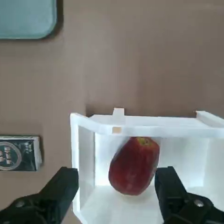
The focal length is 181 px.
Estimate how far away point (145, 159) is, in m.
0.25
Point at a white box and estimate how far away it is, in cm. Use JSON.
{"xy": [165, 122], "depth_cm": 26.1}
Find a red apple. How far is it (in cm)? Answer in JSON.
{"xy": [134, 165], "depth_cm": 24.8}
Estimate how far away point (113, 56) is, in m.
0.28
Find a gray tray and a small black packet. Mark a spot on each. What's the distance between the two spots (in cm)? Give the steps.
Gray tray: pixel (16, 18), depth ≈ 26.4 cm
Small black packet: pixel (11, 153), depth ≈ 27.9 cm
Difference across the image ≈ 20.3 cm
Depth difference = 27.9 − 26.4 = 1.5 cm
Total distance = √(difference across the image² + depth difference²) = √(20.3² + 1.5²) = 20.4 cm
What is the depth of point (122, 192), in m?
0.26
